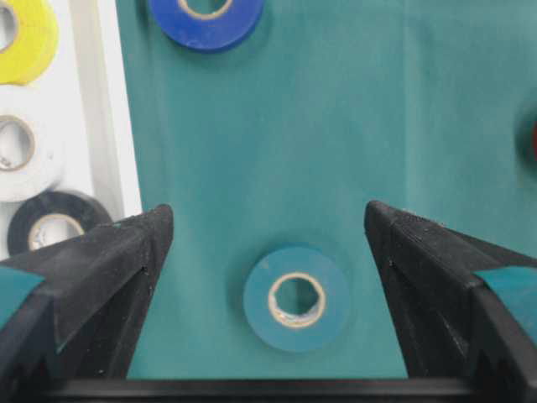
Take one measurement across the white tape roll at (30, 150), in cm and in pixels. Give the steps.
Actual size ≈ 7.0 cm
Edges: (31, 90), (31, 196)
Apparent size = 196 - 90 = 106 px
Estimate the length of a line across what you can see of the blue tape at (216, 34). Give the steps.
Actual size ≈ 6.2 cm
Edges: (159, 26), (255, 26)
Apparent size = 255 - 159 = 96 px
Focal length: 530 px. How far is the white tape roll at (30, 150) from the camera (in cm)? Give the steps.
Depth = focal length × actual size / apparent size = 530 × 7.0 / 106 = 35.0 cm
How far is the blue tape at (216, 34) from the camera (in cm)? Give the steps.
Depth = focal length × actual size / apparent size = 530 × 6.2 / 96 = 34.2 cm
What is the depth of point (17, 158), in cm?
36.6
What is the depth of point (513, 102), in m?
0.363
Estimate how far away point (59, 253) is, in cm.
11.5
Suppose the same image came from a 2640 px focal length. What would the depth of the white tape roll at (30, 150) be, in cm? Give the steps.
Depth = focal length × actual size / apparent size = 2640 × 7.0 / 106 = 174.3 cm
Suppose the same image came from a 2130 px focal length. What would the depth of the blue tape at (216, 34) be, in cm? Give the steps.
Depth = focal length × actual size / apparent size = 2130 × 6.2 / 96 = 137.6 cm
